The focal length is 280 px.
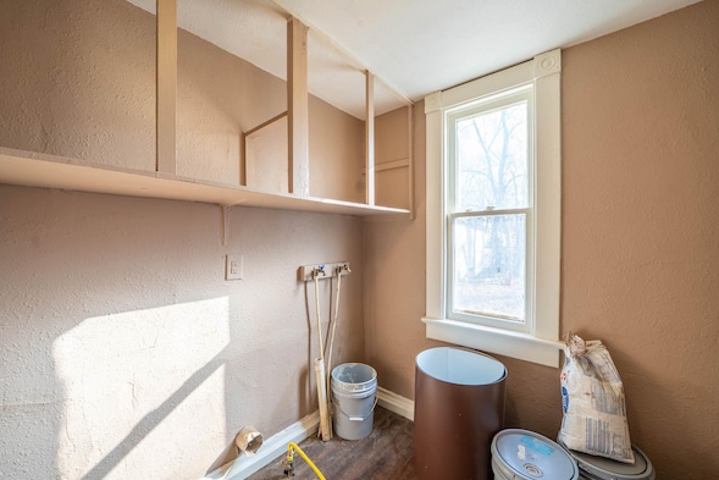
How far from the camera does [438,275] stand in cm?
181

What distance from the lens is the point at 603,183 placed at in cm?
131

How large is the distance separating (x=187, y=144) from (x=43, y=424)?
1.13 m

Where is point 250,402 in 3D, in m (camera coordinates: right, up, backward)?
(-0.58, -0.86, -1.48)

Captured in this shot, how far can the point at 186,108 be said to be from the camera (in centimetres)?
124

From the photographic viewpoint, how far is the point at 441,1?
1.13 metres

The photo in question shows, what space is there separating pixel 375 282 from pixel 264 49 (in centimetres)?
161

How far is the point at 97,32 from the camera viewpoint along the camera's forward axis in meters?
1.02

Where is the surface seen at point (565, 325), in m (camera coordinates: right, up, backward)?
(1.03, -0.43, -1.40)

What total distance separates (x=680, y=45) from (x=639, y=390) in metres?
1.47

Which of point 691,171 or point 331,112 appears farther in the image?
point 331,112

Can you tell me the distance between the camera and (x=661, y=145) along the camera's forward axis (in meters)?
1.18

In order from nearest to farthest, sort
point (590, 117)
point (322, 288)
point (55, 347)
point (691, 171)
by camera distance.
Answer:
point (55, 347), point (691, 171), point (590, 117), point (322, 288)

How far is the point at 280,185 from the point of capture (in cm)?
161

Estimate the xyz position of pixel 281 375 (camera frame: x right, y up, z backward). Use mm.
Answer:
(-454, -784, -1611)

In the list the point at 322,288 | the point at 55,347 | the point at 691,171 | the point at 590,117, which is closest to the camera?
the point at 55,347

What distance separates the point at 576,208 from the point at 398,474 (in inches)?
64.0

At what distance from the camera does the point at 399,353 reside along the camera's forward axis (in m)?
2.01

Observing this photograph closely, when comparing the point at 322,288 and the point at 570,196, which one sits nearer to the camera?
the point at 570,196

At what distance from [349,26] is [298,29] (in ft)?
0.80

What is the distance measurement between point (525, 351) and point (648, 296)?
1.91ft

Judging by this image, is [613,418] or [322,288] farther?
[322,288]

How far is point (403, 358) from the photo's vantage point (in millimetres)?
1994
